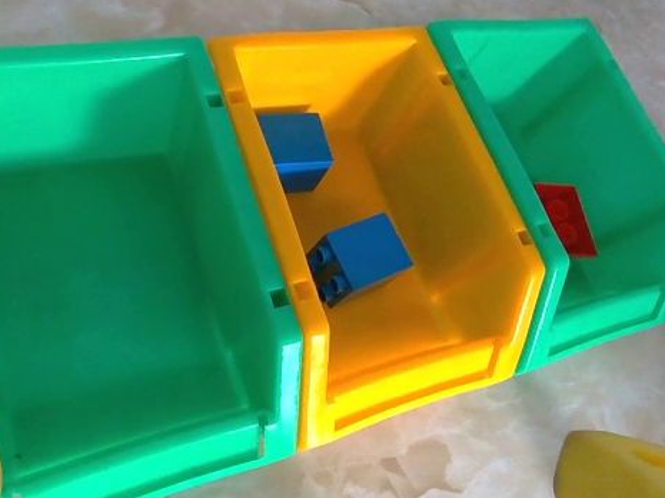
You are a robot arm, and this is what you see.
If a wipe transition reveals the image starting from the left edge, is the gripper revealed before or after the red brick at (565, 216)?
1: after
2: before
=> 2
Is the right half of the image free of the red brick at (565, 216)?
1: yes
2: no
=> 2
